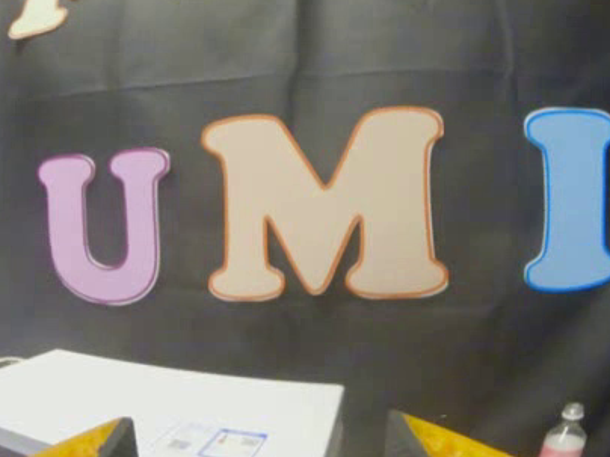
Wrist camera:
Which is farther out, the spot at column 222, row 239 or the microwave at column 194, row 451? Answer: spot at column 222, row 239
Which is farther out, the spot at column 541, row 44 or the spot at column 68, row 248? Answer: spot at column 68, row 248
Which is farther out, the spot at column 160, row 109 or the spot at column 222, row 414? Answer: spot at column 160, row 109
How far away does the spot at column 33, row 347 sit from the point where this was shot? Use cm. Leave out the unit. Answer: 80.0
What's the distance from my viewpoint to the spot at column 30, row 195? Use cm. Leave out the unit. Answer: 80.3
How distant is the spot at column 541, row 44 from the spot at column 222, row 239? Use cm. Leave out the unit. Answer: 61.4
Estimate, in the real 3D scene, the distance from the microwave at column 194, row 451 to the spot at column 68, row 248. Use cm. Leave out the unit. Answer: 57.6
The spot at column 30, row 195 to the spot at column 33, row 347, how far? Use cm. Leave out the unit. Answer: 33.5
